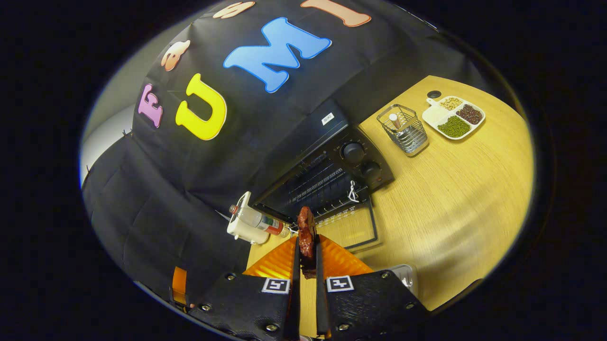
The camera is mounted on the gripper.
Operator: Which is closest to the camera between pixel (346, 151) and pixel (204, 200)?
Robot: pixel (346, 151)
Operator: Checking: how far is pixel (356, 238) from my camera right now, in inches? Just the number.
Robot: 10.6
Operator: does pixel (432, 140) sit further than 5 inches away from the lens
Answer yes or no.
Robot: Yes.
Operator: From where the camera sits, does pixel (323, 268) lie nearer than pixel (326, 208)? Answer yes or no.
Robot: Yes.
Operator: What distance separates pixel (204, 200) from pixel (197, 97), in inches? Just the number.
Robot: 30.4
Operator: Taking depth into account, what's the distance between pixel (356, 238) and pixel (326, 208), in inches? Just the number.
Robot: 4.5
